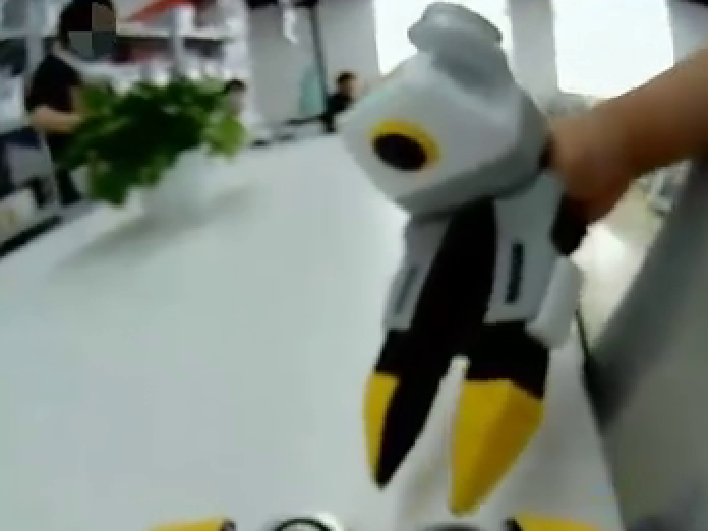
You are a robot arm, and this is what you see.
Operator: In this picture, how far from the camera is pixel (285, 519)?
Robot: Somewhere near 159 mm.
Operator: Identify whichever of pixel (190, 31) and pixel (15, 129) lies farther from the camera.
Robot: Pixel (190, 31).
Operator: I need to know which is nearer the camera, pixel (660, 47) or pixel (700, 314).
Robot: Pretty sure it's pixel (700, 314).
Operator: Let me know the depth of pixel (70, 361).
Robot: The depth is 342 mm.
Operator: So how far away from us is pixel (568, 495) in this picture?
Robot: Somewhere near 167 mm.
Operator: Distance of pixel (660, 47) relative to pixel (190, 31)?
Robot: Around 4757 mm.
